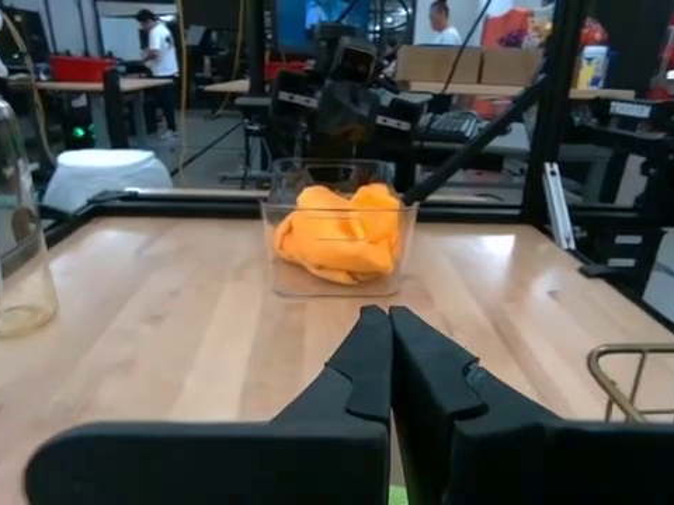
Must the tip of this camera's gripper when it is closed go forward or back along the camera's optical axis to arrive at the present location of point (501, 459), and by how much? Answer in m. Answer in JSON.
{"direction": "back", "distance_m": 0.064}

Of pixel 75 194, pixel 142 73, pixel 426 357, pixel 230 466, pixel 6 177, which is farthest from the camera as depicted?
pixel 142 73

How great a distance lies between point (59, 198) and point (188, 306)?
2.38 meters

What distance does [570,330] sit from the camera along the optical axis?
0.45m

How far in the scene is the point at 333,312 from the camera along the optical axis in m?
0.48

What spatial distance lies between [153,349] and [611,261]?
772 mm

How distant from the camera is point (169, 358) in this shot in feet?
1.30

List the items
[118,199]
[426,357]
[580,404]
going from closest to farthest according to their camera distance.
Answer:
[426,357]
[580,404]
[118,199]

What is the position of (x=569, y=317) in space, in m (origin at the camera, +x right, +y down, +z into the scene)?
(0.248, 0.070, 0.478)

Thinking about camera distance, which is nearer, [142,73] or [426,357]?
[426,357]

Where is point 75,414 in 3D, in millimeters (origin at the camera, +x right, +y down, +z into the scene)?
(-190, 117, 328)

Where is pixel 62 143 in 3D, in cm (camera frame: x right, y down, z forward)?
(-298.1, -118.2, 496.3)

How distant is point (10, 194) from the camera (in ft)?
1.29

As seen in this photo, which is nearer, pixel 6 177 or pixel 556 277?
pixel 6 177

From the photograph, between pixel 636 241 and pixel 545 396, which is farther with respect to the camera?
pixel 636 241

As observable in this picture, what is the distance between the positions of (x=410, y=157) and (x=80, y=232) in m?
0.79

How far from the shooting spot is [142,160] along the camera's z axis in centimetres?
250.4

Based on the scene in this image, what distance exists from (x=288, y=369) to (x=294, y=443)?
36.3cm

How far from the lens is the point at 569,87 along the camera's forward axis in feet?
2.33

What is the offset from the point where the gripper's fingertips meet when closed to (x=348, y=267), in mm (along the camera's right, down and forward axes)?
(2, -3, 412)

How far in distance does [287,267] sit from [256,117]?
0.90 m

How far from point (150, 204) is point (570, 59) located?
712 millimetres

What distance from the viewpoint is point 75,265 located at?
0.57 metres

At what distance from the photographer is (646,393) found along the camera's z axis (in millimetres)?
362

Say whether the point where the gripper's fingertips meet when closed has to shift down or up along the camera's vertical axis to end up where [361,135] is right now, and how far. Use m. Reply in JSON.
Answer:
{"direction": "up", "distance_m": 0.164}

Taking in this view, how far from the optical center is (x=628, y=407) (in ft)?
0.58

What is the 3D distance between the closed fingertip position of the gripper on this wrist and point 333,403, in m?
0.05
